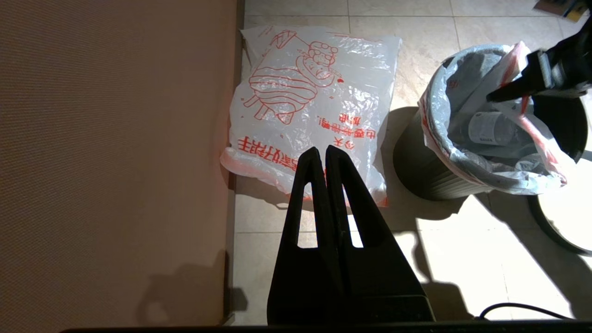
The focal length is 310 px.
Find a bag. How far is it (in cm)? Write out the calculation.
Pixel: (311, 101)
Endpoints: (231, 102), (384, 119)
Apparent span = √((384 − 231)² + (119 − 102)²) = 154 px
Real span ≈ 36.2 cm
Depth = focal length × real span ÷ apparent span = 310 × 36.2 ÷ 154 = 72.9 cm
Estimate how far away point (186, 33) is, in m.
0.418
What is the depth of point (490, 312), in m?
0.676
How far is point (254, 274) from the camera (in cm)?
71.6
